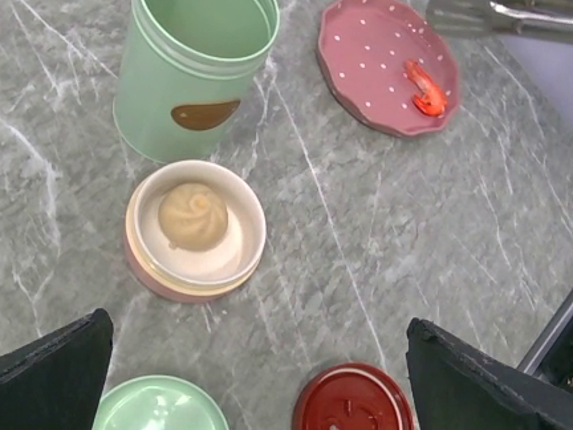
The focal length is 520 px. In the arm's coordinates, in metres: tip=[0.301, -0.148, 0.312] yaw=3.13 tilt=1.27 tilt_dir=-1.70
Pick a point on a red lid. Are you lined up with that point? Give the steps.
Red lid: at (352, 424)
Where the gripper would land, going straight down: (136, 411)
Gap right in the image ≈ 0.194 m
Gap up in the image ≈ -0.001 m
Image right, in the arm's axes = (cos(yaw), sin(yaw)) = (cos(3.13), sin(3.13)) = (-1.000, 0.012)
Image up, in the arm's axes = (-sin(yaw), cos(yaw)) = (-0.012, -1.000)
Move = gap right × image right + gap up × image up = 0.194 × (-1.000, 0.012) + (-0.001) × (-0.012, -1.000) = (-0.194, 0.003) m
Target = tip + move = (0.301, -0.148) + (-0.194, 0.003) = (0.107, -0.145) m
Distance to move = √((-0.194)² + 0.003²) = 0.194 m
Lined up (within 0.02 m)? 0.194 ≥ 0.02, so no
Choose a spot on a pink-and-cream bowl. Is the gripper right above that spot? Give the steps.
Pink-and-cream bowl: at (178, 274)
Where the gripper would land, going straight down: (136, 411)
Gap right in the image ≈ 0.022 m
Gap up in the image ≈ 0.111 m
Image right, in the arm's axes = (cos(yaw), sin(yaw)) = (cos(3.13), sin(3.13)) = (-1.000, 0.012)
Image up, in the arm's axes = (-sin(yaw), cos(yaw)) = (-0.012, -1.000)
Move = gap right × image right + gap up × image up = 0.022 × (-1.000, 0.012) + 0.111 × (-0.012, -1.000) = (-0.023, -0.111) m
Target = tip + move = (0.301, -0.148) + (-0.023, -0.111) = (0.278, -0.259) m
Distance to move = √((-0.023)² + (-0.111)²) = 0.113 m
Lined up (within 0.02 m)? 0.113 ≥ 0.02, so no
